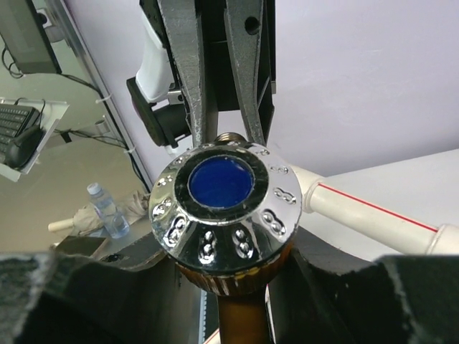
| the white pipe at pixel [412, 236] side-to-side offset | 11.7 cm to the right |
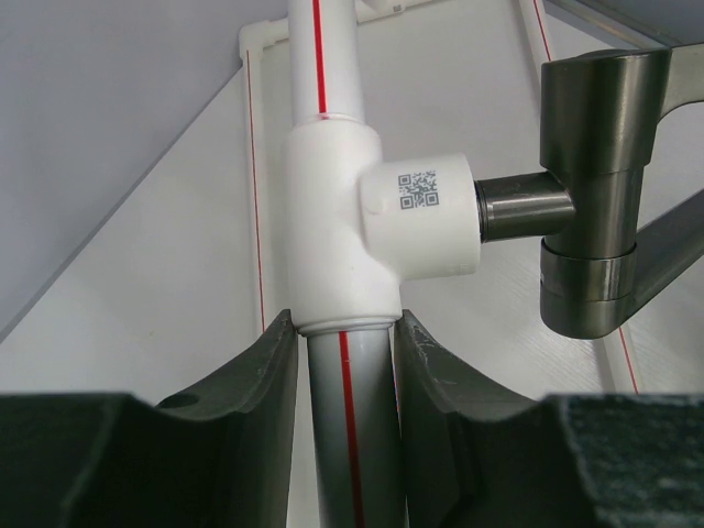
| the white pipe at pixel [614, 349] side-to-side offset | 26.4 cm to the right |
